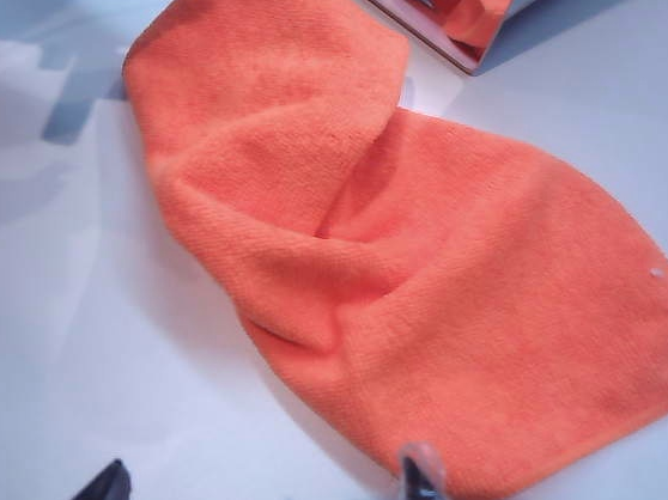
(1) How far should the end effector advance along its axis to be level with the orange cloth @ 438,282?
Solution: 4.3 in or so.
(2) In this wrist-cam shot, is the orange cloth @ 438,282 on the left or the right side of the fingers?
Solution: right
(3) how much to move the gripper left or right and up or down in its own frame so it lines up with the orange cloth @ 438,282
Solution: Shift 2.1 in to the right and 1.4 in down.
